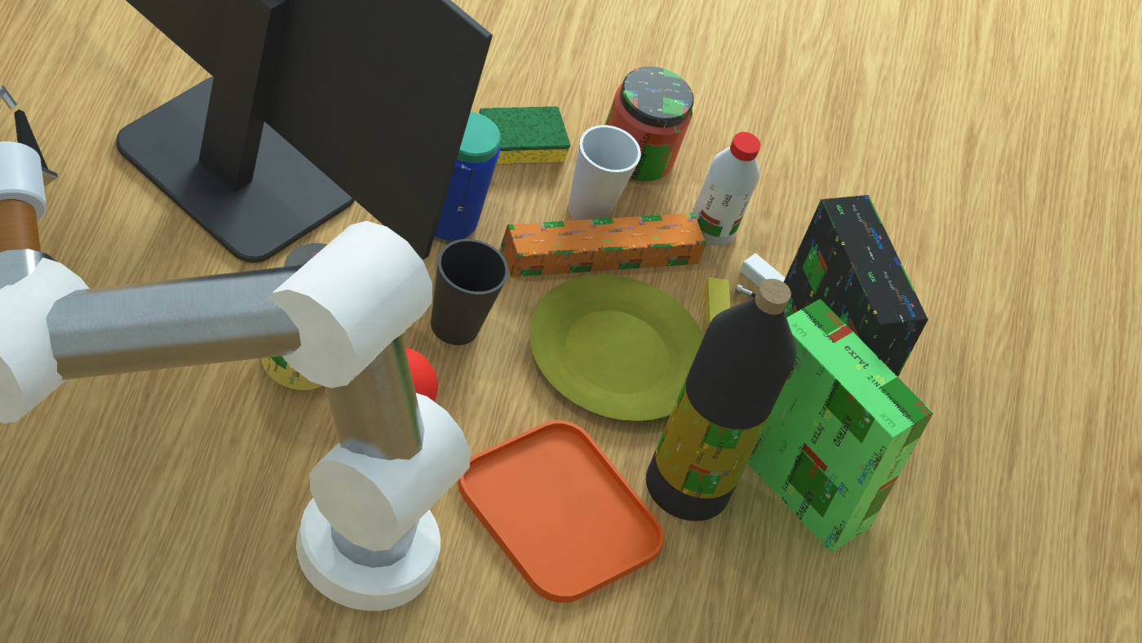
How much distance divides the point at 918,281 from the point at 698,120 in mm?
311

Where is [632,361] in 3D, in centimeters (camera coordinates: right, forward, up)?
(6.4, 276.4, -4.2)

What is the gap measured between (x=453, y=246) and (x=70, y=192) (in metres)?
0.404

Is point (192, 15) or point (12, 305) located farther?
point (192, 15)

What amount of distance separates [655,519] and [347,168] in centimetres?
46.5

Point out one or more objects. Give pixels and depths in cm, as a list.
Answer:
- box [837, 430]: 258.3 cm
- jar [653, 117]: 285.6 cm

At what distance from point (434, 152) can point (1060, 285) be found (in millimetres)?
810

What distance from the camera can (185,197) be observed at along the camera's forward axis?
2.757m

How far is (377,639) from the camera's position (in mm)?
2486

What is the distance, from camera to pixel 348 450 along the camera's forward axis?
2390 mm

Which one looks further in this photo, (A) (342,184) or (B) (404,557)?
(A) (342,184)

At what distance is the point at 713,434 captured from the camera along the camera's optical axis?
255.0 cm

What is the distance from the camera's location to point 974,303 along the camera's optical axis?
2934 mm

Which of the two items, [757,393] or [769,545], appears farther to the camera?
[769,545]

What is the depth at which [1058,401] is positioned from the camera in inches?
113.03

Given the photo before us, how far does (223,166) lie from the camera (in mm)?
2766

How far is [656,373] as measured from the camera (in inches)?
108.71

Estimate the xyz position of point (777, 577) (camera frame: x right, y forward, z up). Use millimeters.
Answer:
(205, 2637, -253)
